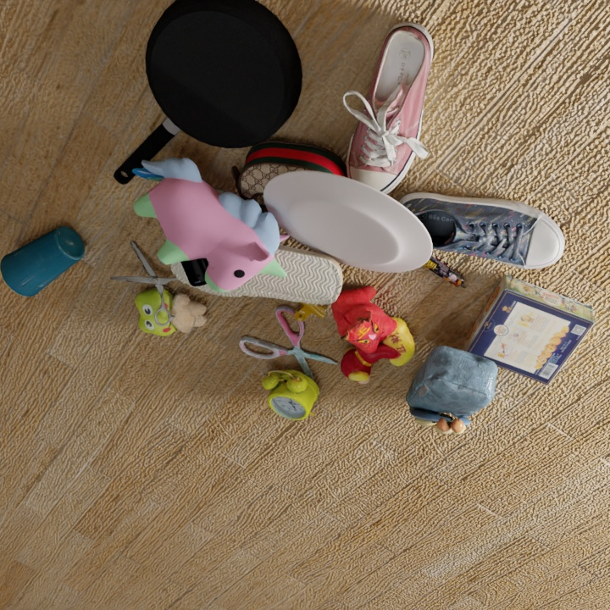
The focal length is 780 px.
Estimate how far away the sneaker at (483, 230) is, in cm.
104.5
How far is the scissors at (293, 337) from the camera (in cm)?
130.1
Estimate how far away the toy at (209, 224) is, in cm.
107.5
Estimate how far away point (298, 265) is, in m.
1.149
